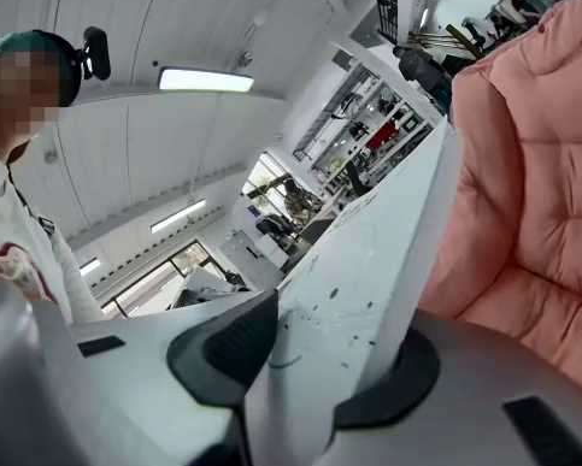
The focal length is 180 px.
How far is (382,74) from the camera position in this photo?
69.32 inches

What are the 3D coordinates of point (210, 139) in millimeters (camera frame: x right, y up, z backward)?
(-1275, 1405, -2464)

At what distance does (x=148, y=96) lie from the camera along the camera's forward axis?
1.12 m

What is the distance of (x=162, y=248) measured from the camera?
149.97 inches

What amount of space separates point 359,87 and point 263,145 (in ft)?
7.65

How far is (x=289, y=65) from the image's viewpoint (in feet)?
7.05

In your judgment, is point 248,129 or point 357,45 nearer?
point 357,45

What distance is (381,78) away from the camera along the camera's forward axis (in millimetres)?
1735

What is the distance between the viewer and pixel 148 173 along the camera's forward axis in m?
2.08

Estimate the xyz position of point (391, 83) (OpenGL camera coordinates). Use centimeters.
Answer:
(137.6, 203.1, -177.7)

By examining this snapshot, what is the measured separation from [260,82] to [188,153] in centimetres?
152.2

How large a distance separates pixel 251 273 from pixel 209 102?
3.83m

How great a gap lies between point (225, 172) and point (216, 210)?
4.432 ft

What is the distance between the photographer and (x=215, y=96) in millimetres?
1815

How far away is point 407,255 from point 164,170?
303.9 centimetres

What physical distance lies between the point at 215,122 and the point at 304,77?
5.542ft

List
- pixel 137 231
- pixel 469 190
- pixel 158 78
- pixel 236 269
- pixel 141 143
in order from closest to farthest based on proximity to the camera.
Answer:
pixel 469 190
pixel 158 78
pixel 141 143
pixel 137 231
pixel 236 269

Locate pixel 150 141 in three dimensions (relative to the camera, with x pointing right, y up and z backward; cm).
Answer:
(-168.2, 99.8, -168.6)

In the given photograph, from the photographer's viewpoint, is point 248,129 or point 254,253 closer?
point 248,129

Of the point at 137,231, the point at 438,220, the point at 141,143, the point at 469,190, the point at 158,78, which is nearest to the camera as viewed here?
the point at 438,220

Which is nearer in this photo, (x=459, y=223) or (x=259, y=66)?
(x=459, y=223)

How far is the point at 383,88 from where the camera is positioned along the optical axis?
6.252 ft

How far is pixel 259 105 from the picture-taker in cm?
254.7
